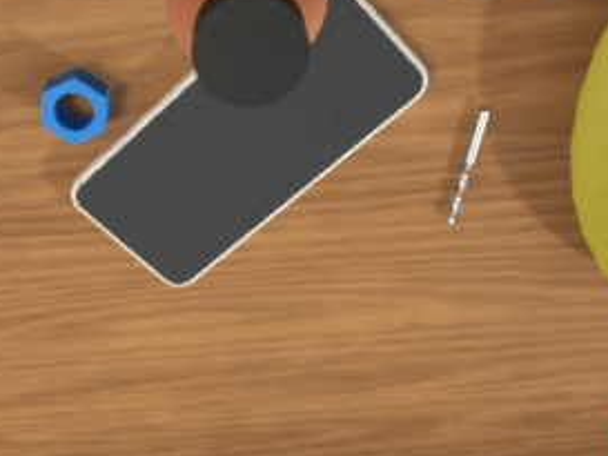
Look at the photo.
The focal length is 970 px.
1. From this vantage point, how far off is the nut @ (65, 121)?
39.7 cm.
2. From this vantage point, how far off is the phone @ (243, 159)?
41.2 cm.
3. From this vantage point, how far off is pixel (83, 70)?
39.3 cm.
4. From this vantage point, how far off is pixel (533, 379)?
49.6 cm.
5. From this vantage point, how far off is pixel (76, 290)?
44.8 cm.
6. From this vantage point, how far off is pixel (364, 372)?
48.6 cm.
